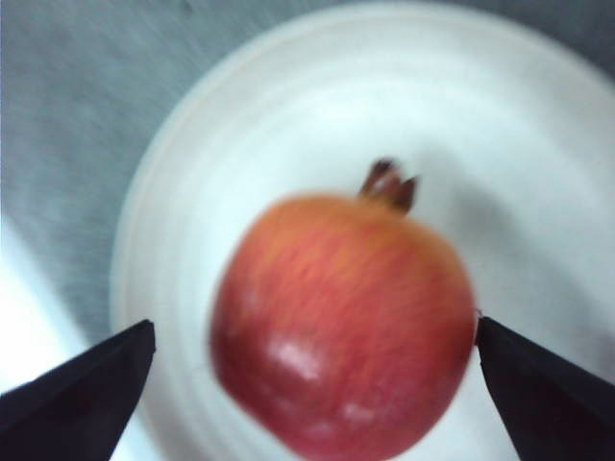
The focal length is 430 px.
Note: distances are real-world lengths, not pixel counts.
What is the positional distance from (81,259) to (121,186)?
0.149 ft

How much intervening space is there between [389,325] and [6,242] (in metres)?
0.240

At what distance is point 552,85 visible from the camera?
0.476ft

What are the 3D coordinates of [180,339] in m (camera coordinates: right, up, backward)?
(-0.058, -0.047, -0.187)

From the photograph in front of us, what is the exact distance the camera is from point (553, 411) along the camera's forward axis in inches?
3.26

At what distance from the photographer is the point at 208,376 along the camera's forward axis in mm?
187

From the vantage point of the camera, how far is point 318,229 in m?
0.107

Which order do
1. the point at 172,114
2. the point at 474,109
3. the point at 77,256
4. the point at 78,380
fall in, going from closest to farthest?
the point at 78,380 → the point at 474,109 → the point at 172,114 → the point at 77,256

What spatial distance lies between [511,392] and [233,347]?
0.066 meters

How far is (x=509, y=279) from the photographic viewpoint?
5.99 inches

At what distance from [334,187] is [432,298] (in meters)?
0.081

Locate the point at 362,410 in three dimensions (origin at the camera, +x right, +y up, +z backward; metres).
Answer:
(0.011, -0.042, -0.100)

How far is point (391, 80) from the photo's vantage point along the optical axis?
0.164 m

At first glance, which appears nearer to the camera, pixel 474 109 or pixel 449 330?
pixel 449 330

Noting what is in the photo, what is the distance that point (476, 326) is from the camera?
116 mm

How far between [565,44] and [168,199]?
0.513 ft

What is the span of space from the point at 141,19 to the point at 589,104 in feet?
0.638

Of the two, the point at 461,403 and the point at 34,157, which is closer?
the point at 461,403

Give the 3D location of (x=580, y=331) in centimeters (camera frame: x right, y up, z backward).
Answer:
(8.8, -3.4, -14.5)

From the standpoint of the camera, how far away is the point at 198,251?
0.613ft

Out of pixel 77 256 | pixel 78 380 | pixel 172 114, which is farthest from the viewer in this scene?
pixel 77 256

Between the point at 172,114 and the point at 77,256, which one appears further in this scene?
the point at 77,256

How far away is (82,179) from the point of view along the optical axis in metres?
0.225
